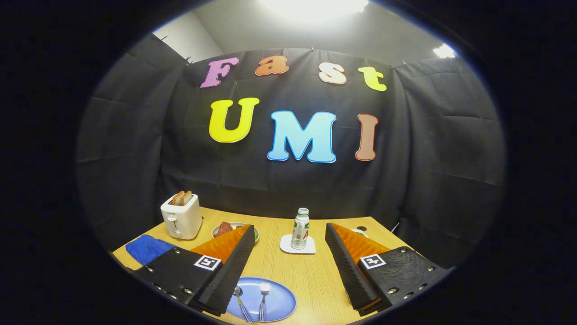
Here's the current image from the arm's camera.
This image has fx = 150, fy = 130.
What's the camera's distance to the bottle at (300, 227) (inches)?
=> 18.4 in
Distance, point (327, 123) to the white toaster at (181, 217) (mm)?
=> 785 mm
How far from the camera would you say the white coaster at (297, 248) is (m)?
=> 0.484 m
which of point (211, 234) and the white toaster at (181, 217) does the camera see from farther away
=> point (211, 234)
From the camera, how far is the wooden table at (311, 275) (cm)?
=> 34.1 cm
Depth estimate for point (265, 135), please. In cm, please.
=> 70.1 cm
